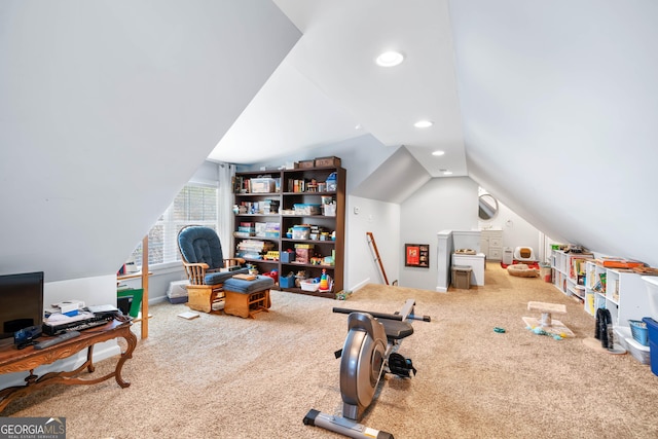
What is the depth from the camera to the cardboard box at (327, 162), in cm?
448.4
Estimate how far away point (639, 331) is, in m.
2.577
